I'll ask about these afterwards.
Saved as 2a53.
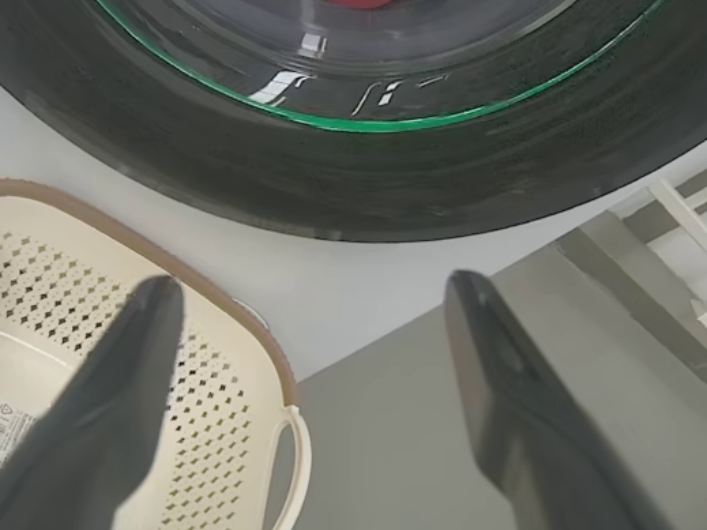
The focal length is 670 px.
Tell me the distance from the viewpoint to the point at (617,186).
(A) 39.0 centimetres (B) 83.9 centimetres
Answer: (A) 39.0 centimetres
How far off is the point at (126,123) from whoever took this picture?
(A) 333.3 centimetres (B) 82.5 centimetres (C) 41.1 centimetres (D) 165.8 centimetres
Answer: (C) 41.1 centimetres
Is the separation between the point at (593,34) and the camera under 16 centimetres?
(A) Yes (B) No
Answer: (B) No
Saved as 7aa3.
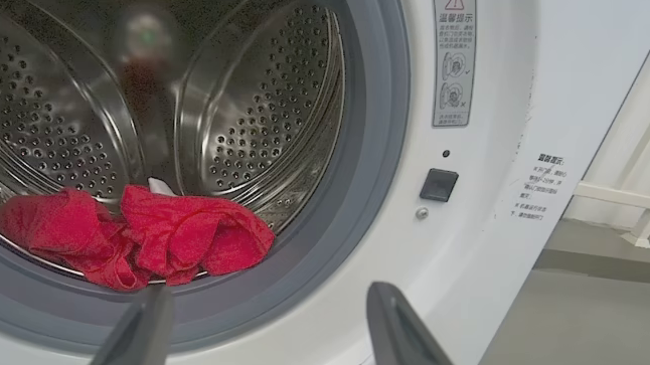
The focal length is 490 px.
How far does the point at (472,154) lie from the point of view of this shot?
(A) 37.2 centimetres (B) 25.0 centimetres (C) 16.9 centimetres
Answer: (A) 37.2 centimetres
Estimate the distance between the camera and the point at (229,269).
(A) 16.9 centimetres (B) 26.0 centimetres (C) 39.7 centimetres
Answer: (C) 39.7 centimetres
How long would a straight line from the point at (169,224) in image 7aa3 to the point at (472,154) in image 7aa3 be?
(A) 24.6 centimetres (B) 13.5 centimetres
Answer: (A) 24.6 centimetres
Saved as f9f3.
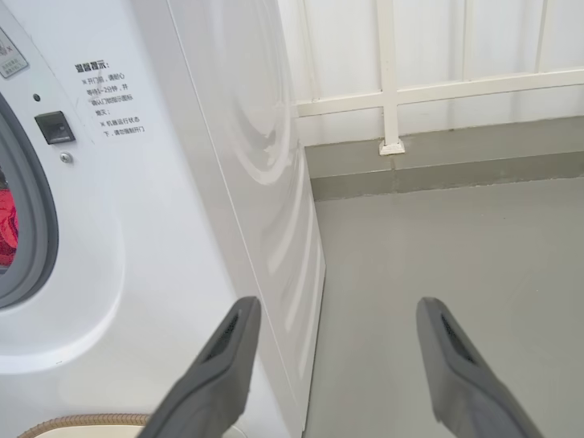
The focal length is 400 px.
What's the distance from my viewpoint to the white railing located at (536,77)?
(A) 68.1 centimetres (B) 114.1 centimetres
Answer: (B) 114.1 centimetres
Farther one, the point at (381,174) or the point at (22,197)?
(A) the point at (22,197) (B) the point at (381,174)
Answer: (B) the point at (381,174)
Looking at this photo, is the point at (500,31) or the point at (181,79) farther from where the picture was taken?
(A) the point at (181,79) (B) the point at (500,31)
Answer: (B) the point at (500,31)
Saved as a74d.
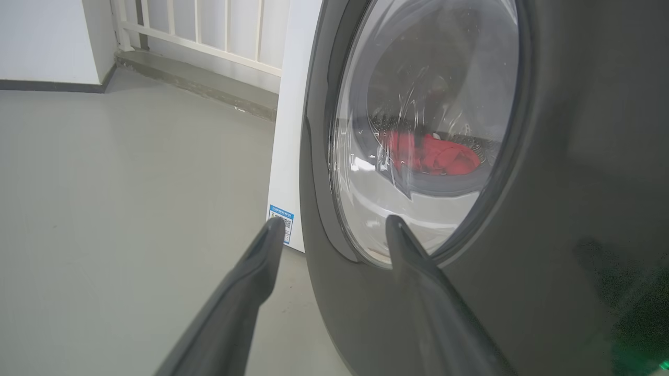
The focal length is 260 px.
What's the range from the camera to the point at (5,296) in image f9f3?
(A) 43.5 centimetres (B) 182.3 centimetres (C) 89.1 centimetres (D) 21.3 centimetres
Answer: (A) 43.5 centimetres
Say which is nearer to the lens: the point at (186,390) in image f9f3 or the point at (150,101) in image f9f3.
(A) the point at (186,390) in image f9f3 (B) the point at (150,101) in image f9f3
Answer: (A) the point at (186,390) in image f9f3
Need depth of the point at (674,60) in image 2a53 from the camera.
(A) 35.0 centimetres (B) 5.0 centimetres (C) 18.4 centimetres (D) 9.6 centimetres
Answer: (A) 35.0 centimetres
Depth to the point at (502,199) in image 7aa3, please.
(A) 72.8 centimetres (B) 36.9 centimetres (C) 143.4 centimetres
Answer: (B) 36.9 centimetres
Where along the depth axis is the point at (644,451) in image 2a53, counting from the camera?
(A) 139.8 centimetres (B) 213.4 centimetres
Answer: (A) 139.8 centimetres
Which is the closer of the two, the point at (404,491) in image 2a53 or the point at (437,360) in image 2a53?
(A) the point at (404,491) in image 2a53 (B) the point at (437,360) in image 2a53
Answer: (A) the point at (404,491) in image 2a53
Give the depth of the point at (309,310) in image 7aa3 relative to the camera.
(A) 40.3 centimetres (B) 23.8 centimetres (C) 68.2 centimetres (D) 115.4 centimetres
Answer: (A) 40.3 centimetres
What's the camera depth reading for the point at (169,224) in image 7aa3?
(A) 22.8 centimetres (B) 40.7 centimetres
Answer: (B) 40.7 centimetres
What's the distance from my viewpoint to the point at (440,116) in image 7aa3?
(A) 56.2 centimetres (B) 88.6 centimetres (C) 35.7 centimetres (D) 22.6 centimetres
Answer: (C) 35.7 centimetres
